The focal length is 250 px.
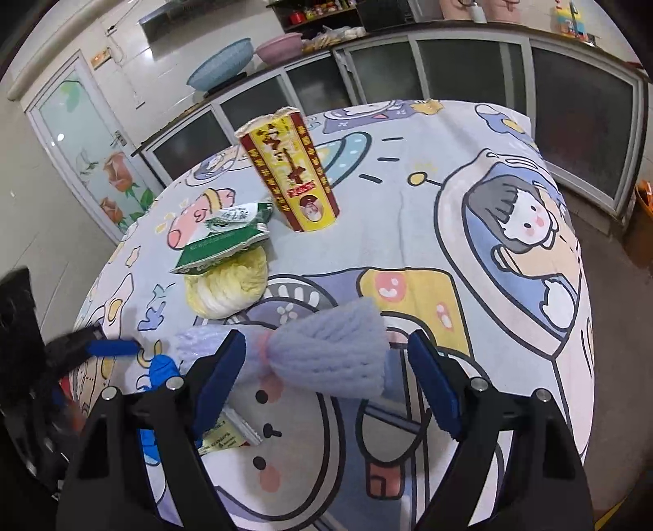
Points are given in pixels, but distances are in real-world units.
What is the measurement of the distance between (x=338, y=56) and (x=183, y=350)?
1.821 m

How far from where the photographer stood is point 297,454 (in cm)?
12.3

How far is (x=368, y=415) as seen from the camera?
5.01 inches

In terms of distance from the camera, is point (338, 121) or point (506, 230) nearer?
point (506, 230)

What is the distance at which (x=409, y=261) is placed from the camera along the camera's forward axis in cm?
18.4

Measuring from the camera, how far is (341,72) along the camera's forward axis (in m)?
1.328

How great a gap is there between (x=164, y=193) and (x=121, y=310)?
39.3 centimetres

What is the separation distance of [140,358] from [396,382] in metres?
0.271

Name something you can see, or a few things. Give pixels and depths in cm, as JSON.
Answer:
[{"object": "green packet", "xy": [225, 241], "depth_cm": 18.1}, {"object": "small packet", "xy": [229, 437], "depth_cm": 12.7}, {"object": "tall red-and-yellow box", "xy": [294, 176], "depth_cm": 20.7}, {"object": "blue glove", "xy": [163, 368], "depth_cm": 13.7}, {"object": "cartoon-print cloth", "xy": [429, 204], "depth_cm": 21.4}]

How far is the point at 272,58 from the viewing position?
1253 mm

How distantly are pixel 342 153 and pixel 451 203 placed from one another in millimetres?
190

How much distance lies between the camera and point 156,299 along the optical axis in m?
0.272

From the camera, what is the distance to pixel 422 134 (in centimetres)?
30.5

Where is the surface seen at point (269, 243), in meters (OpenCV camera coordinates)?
(-0.060, -0.023, 0.261)

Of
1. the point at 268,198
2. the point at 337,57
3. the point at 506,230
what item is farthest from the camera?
the point at 337,57

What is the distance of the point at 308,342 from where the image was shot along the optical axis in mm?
140

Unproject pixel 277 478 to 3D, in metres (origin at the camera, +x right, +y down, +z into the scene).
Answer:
(-0.031, 0.134, 0.113)

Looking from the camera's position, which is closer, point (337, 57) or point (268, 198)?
point (268, 198)
